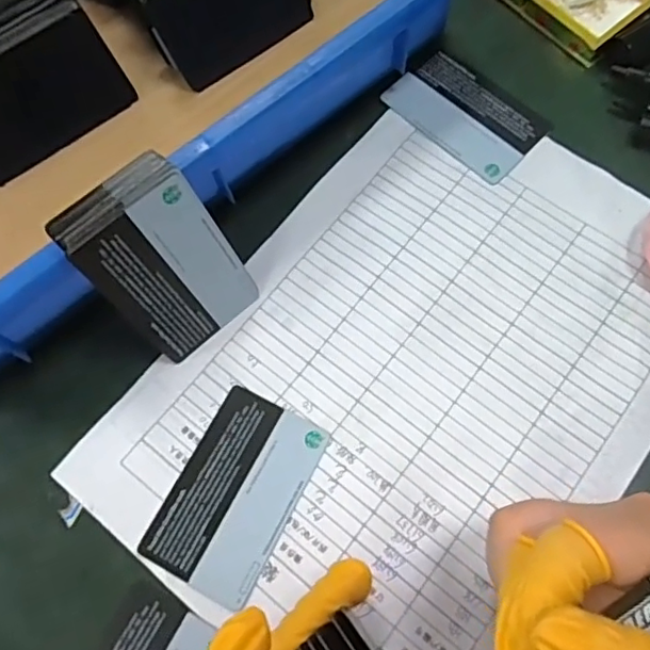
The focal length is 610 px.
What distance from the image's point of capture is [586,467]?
0.895ft

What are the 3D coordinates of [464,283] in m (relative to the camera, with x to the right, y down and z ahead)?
(0.071, -0.021, 0.305)

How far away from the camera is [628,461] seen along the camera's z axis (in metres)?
0.27

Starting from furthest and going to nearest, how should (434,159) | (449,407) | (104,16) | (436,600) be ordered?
1. (104,16)
2. (434,159)
3. (449,407)
4. (436,600)

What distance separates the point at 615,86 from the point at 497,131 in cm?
7.5

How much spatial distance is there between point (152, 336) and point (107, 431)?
0.05 meters

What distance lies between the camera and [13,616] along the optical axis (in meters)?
0.27

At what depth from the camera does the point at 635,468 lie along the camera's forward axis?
0.27m

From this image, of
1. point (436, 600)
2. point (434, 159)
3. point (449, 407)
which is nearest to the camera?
point (436, 600)

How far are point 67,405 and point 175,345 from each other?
5.9cm

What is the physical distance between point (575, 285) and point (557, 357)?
0.04 metres

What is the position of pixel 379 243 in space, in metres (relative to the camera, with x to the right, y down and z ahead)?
(0.029, -0.043, 0.315)

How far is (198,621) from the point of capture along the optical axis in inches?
10.36

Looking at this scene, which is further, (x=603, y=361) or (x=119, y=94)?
(x=119, y=94)

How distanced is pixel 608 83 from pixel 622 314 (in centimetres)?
13.9

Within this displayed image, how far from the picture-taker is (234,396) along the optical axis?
29.4 centimetres

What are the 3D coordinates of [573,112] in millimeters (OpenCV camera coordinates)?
(140, -119, 331)

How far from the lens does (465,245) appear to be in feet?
1.02

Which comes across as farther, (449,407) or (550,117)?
(550,117)

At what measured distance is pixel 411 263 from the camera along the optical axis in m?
0.31

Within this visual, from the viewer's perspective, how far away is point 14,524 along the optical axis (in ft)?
0.92

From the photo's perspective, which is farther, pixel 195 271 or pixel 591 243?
pixel 591 243

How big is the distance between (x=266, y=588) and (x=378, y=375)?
106mm
